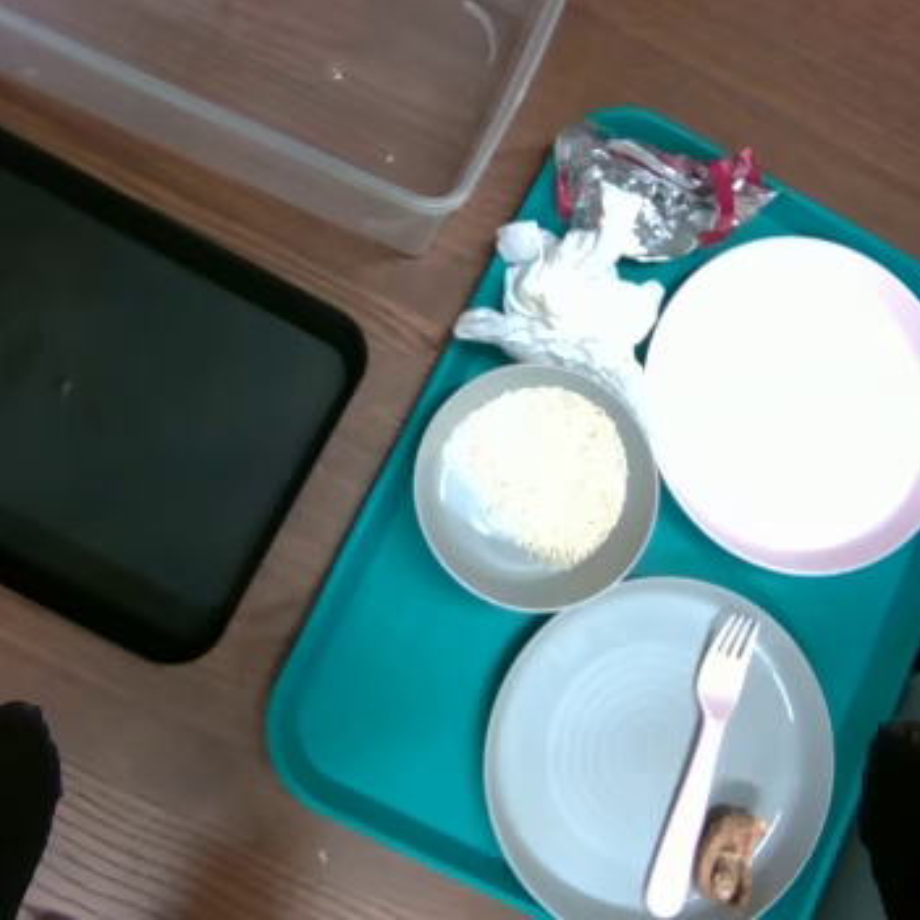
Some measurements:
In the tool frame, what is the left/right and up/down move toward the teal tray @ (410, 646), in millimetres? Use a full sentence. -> It's 26 mm to the left and 212 mm down in the gripper's frame.
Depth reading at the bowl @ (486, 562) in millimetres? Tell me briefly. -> 438 mm.
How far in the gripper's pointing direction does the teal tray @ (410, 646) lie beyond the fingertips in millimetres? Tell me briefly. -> About 280 mm along the axis.
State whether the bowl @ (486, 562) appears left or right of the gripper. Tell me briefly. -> The answer is right.
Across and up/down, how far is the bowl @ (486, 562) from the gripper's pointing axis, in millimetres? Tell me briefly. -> Shift 13 mm to the right and 172 mm down.
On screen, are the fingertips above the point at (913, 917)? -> Yes.
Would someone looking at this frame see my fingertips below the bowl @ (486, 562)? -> Yes.
